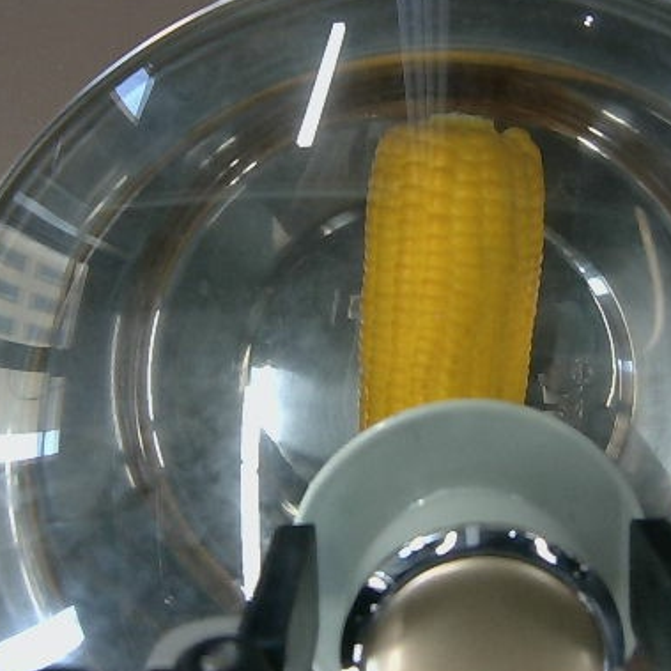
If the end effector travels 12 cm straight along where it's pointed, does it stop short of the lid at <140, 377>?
No

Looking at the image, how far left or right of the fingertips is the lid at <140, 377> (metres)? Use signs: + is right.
-0.095

